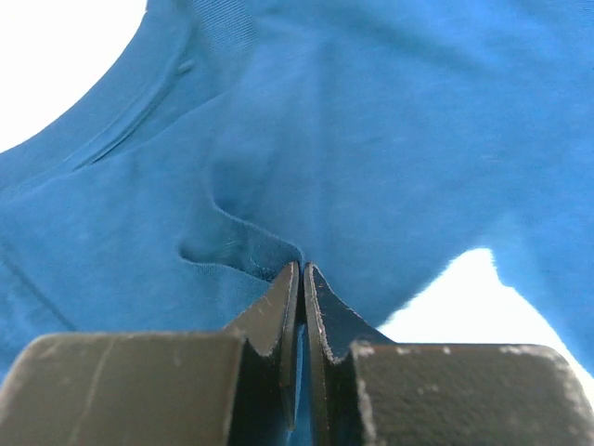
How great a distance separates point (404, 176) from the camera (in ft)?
0.54

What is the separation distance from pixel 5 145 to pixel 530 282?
0.828ft

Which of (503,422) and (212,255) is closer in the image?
(503,422)

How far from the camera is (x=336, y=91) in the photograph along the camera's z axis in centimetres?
16.0

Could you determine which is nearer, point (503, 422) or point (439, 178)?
point (503, 422)

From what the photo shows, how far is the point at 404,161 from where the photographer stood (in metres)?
0.16

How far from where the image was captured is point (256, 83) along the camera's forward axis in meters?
0.16

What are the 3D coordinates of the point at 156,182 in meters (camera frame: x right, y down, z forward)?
(-0.067, -0.021, 0.165)

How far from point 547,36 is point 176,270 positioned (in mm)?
194

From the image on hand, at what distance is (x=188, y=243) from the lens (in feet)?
0.55

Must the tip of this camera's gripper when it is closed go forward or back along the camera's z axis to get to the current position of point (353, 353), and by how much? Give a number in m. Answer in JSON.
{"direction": "back", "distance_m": 0.116}

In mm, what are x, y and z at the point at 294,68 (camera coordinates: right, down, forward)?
(-4, -69, 157)

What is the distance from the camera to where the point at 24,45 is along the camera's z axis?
0.532 ft

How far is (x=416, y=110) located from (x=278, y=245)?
8.5cm

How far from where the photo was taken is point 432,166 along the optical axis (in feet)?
0.54

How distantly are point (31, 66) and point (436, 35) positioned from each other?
7.13 inches

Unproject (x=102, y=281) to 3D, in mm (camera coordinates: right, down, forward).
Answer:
(-94, 24, 168)

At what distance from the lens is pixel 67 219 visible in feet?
0.54

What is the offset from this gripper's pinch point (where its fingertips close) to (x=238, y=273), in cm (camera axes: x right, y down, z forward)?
(-2.8, 0.2, 1.4)

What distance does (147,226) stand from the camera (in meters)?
0.17

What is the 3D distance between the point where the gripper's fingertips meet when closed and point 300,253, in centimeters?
1.1

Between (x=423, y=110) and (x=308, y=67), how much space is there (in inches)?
2.13

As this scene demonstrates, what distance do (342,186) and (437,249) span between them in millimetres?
52

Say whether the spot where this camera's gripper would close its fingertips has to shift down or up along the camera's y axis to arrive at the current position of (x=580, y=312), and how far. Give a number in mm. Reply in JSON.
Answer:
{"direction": "down", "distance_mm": 22}
